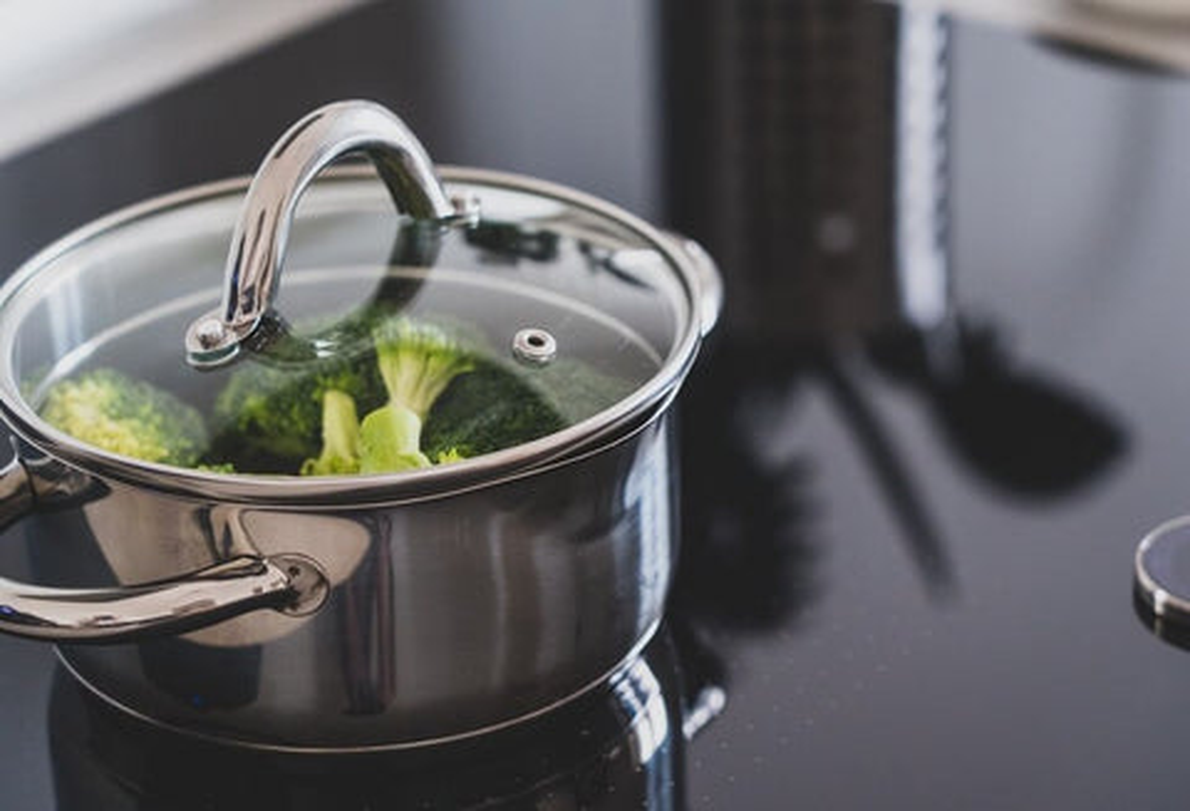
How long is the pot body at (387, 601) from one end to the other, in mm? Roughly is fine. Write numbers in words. one hundred seventy-eight millimetres
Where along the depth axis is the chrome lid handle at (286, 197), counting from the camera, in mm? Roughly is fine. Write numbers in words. eight hundred seventy-one millimetres
